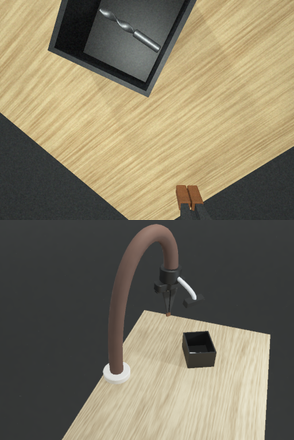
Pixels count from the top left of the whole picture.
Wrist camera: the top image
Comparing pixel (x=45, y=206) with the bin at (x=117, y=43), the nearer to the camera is the bin at (x=117, y=43).
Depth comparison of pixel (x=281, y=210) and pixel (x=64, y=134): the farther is pixel (x=281, y=210).
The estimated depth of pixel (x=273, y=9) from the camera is 18.2 centimeters.
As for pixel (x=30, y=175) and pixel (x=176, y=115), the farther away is pixel (x=30, y=175).
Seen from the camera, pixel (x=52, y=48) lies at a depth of 12.8 centimeters.
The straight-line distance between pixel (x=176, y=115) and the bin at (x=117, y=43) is 12.1 centimeters.
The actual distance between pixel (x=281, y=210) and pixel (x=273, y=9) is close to 188.5 centimeters.
